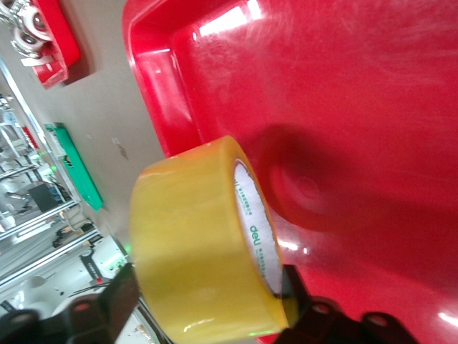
Operator: How do I reposition the tool tip sideways and up or down so it's aimed at the tape? [cm] Leave out the unit. Positive means right and down.
Robot: [-0.5, -3.5]
Operator: How far back from the lens is the tape? [cm] Leave out the unit.
Robot: 11.7
